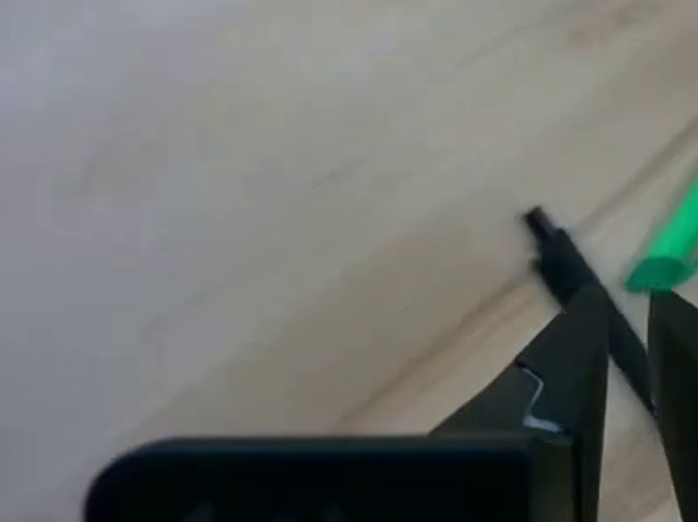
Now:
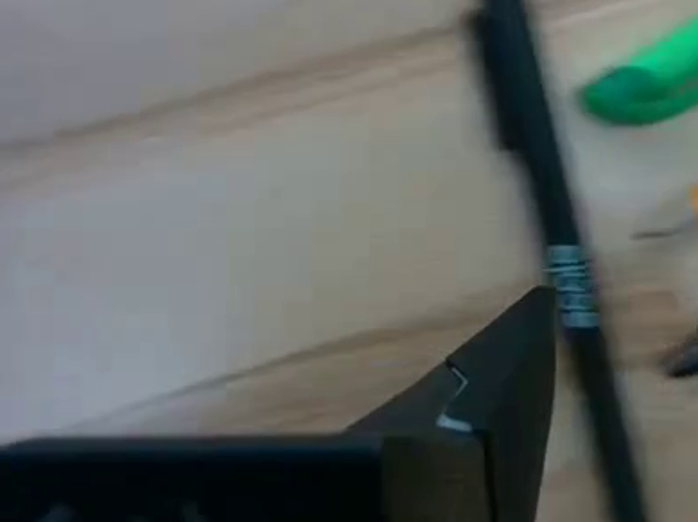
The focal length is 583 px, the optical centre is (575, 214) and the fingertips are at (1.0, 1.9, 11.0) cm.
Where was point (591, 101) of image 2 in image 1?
[634, 282]
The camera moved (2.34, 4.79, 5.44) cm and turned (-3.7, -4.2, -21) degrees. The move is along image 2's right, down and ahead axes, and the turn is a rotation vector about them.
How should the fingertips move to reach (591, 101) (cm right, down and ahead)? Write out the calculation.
Same point in image 1: (634, 282)
Lens distortion: small
Without the rotation = (634, 282) rotated by (3.7, 4.2, 21) degrees = (654, 270)
Shift in y = 270 − 101 = 169 px
Pixels from centre = 270 − 214 = 56 px
Depth = (focal length × move down − pixels from centre × move ahead) / shift = (583 × 4.79 − 56 × 5.44) / 169 = (2792.57 − 304.64) / 169 = 2487.93 / 169 = 14.7 cm
Right of the camera = (x − centre x) × depth / focal length = (591 − 575) × 14.7 / 583 = 0.4 cm
Down from the camera = (y − centre y) × depth / focal length = (101 − 214) × 14.7 / 583 = -2.8 cm
From the fingertips = (right, down, depth) − fingertips = (0.4, -2.8, 14.7) − (1.0, 1.9, 11.0) = (-0.6, -4.7, 3.7) cm
Between the fingers? no
